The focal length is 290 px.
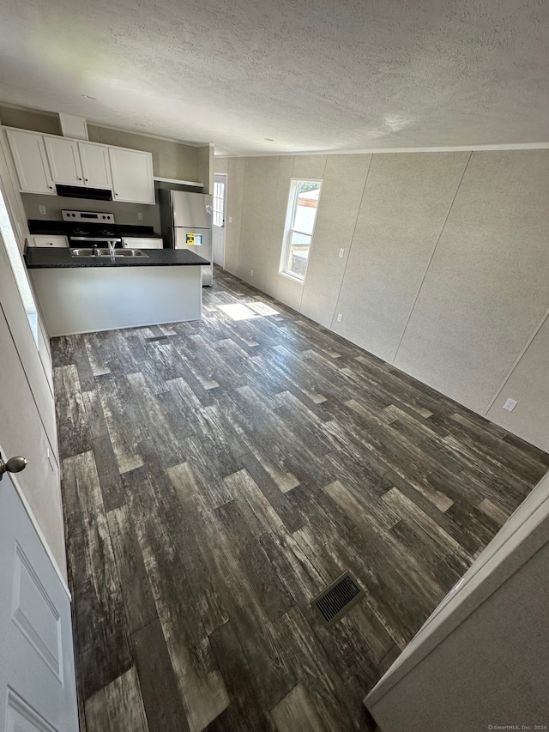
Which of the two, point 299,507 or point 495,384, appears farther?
point 495,384

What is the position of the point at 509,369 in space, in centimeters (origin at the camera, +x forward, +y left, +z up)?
(281, -231, -3)

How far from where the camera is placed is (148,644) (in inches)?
49.4

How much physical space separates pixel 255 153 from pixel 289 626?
6438 mm

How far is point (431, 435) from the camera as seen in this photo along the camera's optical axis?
2.73 metres

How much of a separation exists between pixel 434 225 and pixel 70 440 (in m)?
4.04

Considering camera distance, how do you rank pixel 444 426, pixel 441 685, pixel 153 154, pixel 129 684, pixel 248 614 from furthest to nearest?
pixel 153 154
pixel 444 426
pixel 248 614
pixel 129 684
pixel 441 685

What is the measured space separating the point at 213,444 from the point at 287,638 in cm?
128

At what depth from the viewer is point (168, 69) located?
1.83 metres

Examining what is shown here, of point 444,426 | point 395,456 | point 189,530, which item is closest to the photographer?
point 189,530

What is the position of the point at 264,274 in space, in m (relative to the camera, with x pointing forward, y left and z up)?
(5.82, 0.20, 1.87)

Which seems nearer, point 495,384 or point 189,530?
point 189,530

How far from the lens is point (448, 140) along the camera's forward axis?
8.58 ft

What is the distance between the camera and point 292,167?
186 inches

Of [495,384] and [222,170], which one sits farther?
[222,170]

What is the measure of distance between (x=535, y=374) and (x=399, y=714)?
284cm

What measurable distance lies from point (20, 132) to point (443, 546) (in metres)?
6.38

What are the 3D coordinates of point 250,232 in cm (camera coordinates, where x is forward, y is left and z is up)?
(600, 51, 279)

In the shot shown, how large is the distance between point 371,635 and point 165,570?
42.1 inches

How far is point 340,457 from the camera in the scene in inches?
91.7

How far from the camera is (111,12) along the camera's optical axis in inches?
50.1

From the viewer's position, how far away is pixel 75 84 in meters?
2.44

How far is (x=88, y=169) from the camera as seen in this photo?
4316 millimetres
